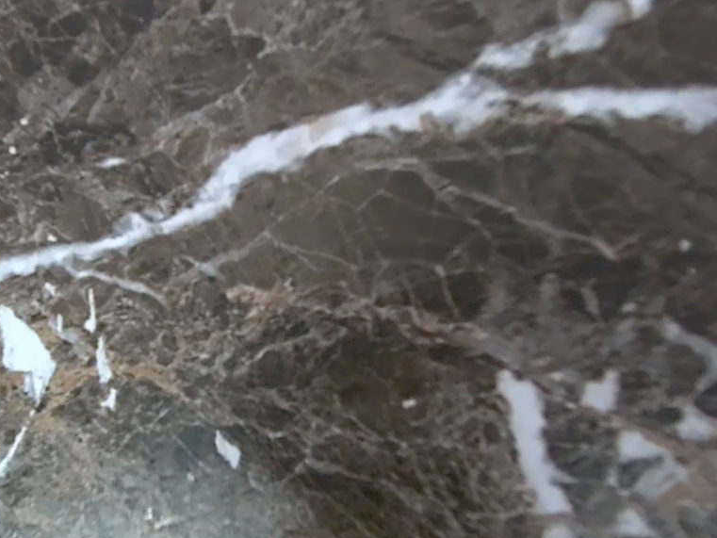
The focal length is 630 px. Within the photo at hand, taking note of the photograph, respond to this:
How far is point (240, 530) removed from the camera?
133mm

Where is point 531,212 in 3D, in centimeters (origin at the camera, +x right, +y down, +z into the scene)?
(3.1, -1.0, 13.2)

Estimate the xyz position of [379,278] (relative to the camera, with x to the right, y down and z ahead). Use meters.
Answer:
(0.003, 0.002, 0.133)

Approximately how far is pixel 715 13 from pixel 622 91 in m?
0.019

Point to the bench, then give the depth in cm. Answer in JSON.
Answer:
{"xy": [603, 230], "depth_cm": 13.0}

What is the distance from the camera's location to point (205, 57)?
13.8 centimetres

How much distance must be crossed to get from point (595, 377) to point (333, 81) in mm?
74

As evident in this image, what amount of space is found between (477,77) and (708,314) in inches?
2.28

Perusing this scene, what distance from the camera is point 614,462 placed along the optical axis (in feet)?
0.422

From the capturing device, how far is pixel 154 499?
0.135 meters

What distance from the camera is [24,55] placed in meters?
0.141

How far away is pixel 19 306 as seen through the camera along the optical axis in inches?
5.49

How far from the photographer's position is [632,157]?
13.1cm

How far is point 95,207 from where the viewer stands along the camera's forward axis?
0.138 m
